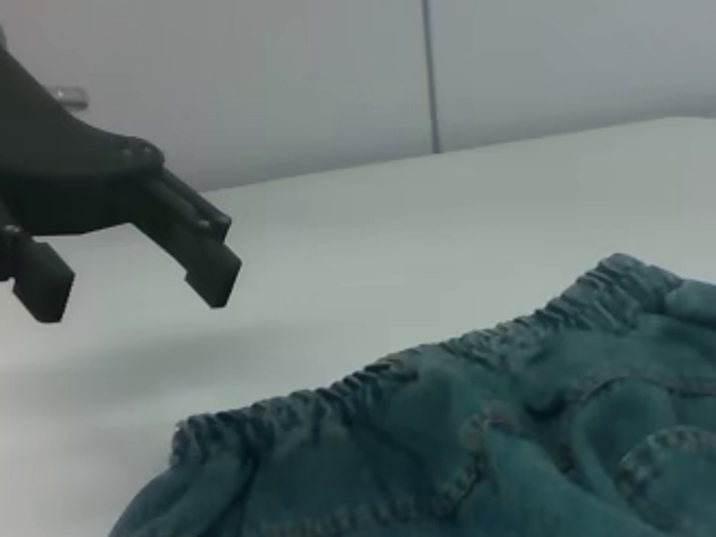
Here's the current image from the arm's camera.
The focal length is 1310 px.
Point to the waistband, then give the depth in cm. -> (x=425, y=377), 57.2 centimeters
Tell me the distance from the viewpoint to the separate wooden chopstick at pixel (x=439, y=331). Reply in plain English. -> No separate wooden chopstick in view, so I can't say.
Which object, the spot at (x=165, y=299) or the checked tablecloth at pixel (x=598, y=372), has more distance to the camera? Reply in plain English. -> I can't find the checked tablecloth in this picture.
